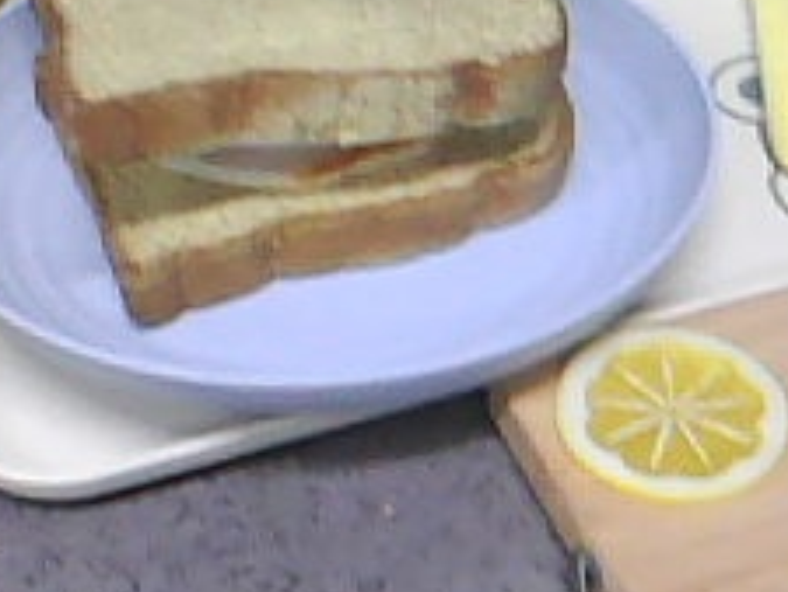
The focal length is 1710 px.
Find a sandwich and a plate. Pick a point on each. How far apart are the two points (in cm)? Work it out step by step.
Sandwich: at (274, 103), depth: about 43.1 cm
Plate: at (390, 334), depth: about 45.5 cm
Gap across the image: about 6.3 cm
Depth gap = 45.5 - 43.1 = 2.4 cm
Distance = sqrt(gap across the image^2 + depth gap^2) = sqrt(6.3^2 + 2.4^2) = 6.7 cm
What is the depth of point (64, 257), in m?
0.484
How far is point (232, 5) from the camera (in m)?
0.461
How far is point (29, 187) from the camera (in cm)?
50.8
